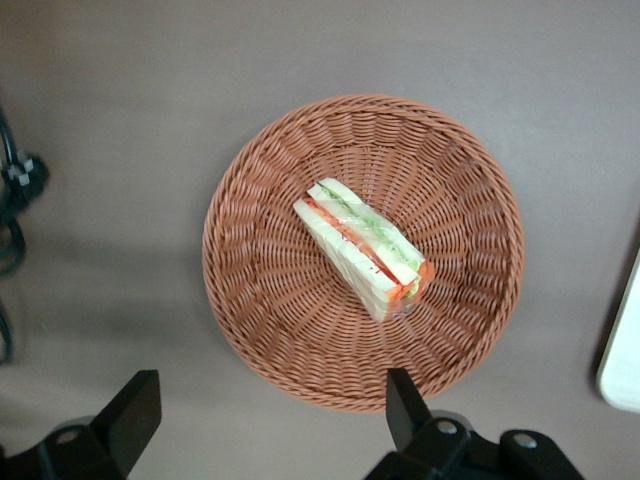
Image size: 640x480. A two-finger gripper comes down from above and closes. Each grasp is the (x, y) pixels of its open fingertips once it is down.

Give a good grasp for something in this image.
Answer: [[328, 270], [400, 212]]

